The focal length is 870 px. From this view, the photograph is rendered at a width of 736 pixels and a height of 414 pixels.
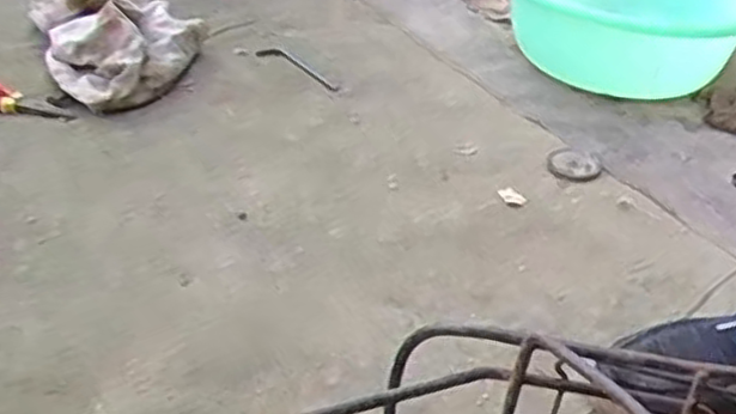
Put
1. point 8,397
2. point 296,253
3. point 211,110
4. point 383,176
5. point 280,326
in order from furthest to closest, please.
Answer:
point 211,110
point 383,176
point 296,253
point 280,326
point 8,397

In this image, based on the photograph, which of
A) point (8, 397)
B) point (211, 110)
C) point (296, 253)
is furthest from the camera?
point (211, 110)

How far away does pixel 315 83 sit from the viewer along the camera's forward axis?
1084 mm

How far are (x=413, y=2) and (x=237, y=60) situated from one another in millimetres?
357

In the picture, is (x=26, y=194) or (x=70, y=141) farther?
(x=70, y=141)

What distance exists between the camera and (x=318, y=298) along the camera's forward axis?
75.2cm

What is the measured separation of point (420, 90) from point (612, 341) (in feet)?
1.63

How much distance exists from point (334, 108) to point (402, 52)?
23.4 centimetres

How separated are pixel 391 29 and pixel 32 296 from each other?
0.71 m

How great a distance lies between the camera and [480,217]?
0.87 m

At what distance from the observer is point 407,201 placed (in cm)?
87.7

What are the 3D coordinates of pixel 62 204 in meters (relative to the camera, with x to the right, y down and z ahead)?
(-0.278, -0.003, 0.806)

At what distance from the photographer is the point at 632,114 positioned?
3.504 ft

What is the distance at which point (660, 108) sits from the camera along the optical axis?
107.9cm

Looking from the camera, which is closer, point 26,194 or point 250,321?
point 250,321

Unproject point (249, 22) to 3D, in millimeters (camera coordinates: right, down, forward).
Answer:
(-164, -257, 1216)

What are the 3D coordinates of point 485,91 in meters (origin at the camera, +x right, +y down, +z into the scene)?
(0.150, -0.148, 1.113)

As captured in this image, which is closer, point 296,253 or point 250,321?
point 250,321

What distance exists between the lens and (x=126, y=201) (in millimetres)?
826

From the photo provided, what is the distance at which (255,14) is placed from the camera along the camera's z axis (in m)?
1.24

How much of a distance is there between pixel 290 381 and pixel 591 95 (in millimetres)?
630

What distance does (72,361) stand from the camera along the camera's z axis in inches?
26.41

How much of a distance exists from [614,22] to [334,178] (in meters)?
0.48
